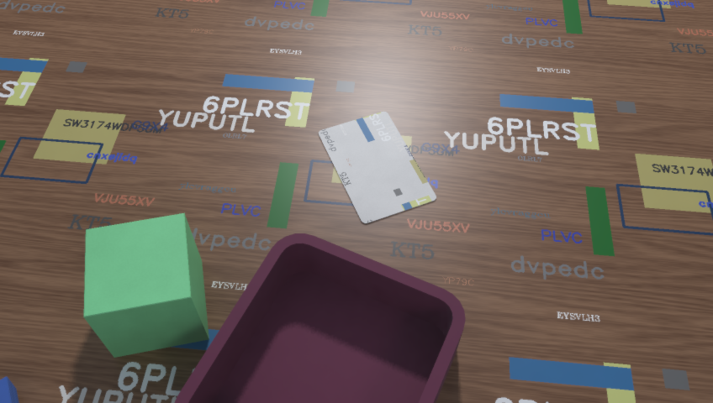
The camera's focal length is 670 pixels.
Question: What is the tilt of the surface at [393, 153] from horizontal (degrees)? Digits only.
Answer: 0

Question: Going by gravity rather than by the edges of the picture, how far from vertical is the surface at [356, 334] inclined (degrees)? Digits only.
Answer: 90

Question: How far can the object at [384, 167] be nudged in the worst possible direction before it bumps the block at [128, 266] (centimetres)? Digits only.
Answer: 10.4

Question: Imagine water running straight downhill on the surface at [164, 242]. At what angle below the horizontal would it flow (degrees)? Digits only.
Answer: 0

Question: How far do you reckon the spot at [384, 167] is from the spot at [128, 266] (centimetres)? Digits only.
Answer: 18.5

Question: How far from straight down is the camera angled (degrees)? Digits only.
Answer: 35

